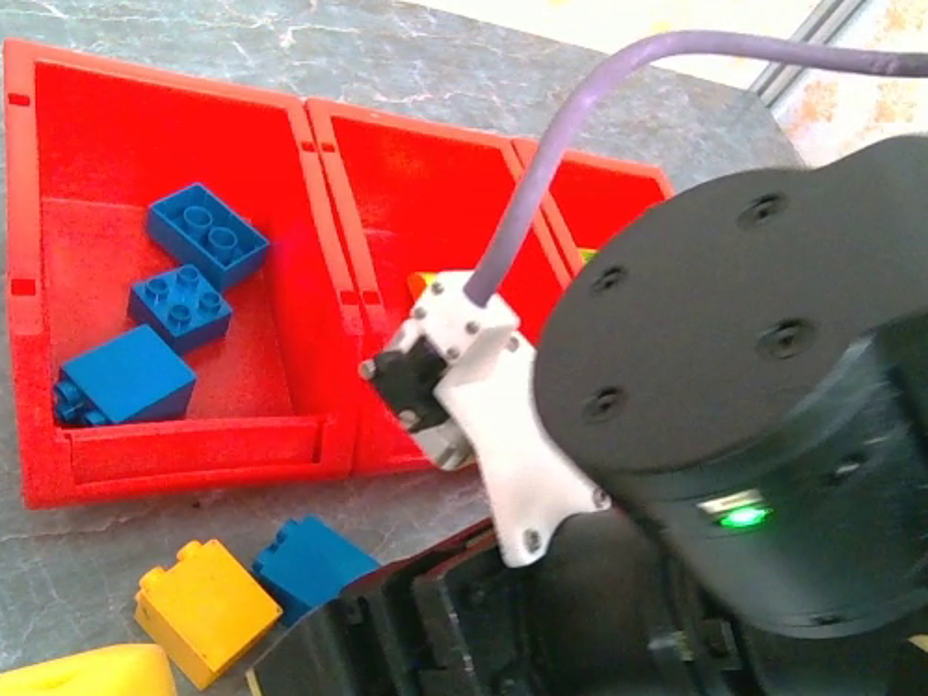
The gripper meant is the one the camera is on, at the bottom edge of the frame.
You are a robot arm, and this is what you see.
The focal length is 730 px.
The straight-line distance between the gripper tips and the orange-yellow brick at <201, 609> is 20.4 cm.
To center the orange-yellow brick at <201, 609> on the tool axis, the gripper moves 11.6 cm to the left and 10.5 cm down.
